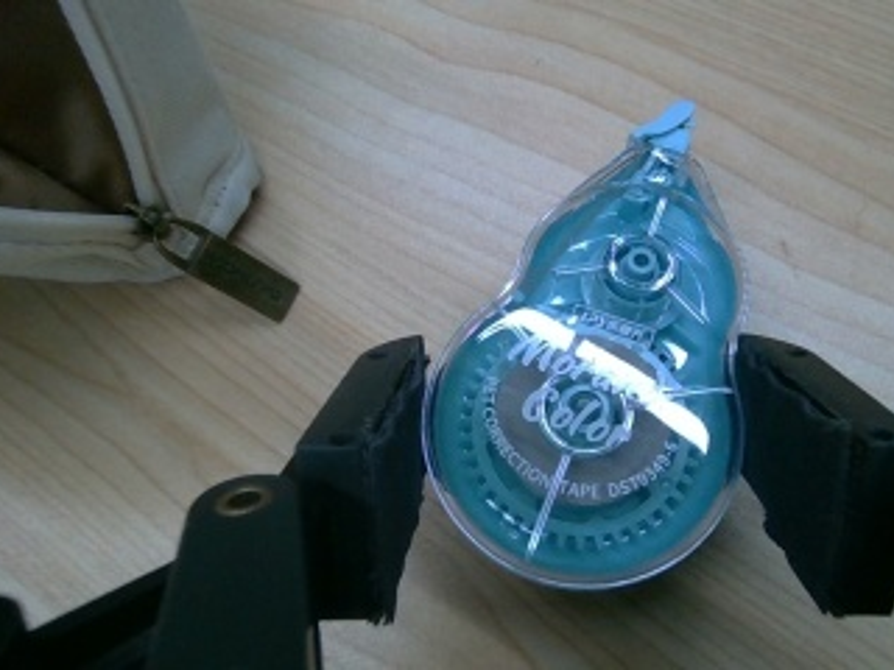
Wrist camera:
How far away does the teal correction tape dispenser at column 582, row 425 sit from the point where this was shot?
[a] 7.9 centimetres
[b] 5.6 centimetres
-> a
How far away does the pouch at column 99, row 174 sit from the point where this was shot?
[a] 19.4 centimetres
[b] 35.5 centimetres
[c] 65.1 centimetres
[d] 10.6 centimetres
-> d
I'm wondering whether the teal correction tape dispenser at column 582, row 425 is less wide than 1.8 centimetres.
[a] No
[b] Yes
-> a
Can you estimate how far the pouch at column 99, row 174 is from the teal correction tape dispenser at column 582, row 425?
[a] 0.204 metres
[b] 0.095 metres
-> b
